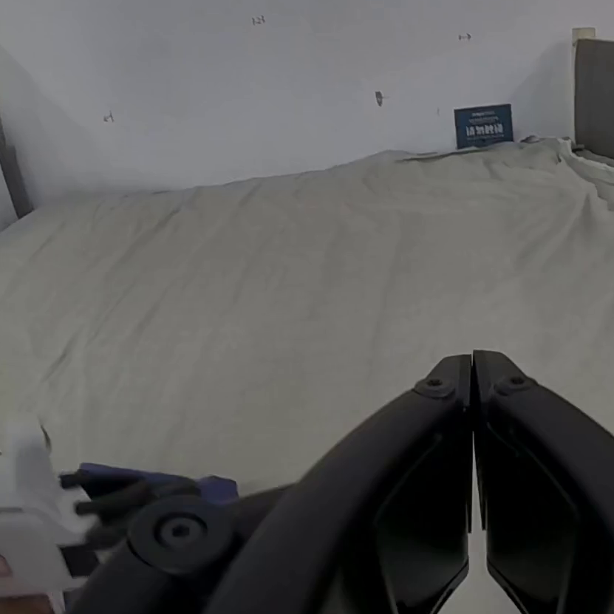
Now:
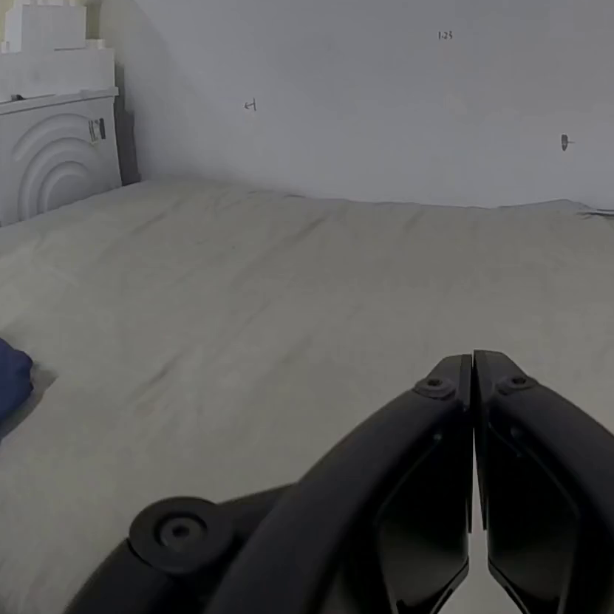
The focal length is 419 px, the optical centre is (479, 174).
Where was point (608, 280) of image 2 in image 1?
[395, 219]
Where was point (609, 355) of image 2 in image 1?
[373, 283]
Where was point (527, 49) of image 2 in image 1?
[332, 20]
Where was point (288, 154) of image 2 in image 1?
[148, 155]
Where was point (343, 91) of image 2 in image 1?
[181, 88]
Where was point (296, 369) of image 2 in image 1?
[147, 330]
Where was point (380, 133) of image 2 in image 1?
[219, 120]
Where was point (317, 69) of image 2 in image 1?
[156, 72]
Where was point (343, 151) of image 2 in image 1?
[191, 143]
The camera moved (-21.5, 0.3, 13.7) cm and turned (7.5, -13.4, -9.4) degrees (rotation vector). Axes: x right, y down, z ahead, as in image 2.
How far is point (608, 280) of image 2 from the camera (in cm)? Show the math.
Match in image 1: (395, 219)
Lens distortion: too large to triangulate
Depth ≈ 67.9 cm
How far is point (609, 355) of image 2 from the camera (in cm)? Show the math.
Match in image 1: (373, 283)
Lens distortion: too large to triangulate
Depth ≈ 48.4 cm
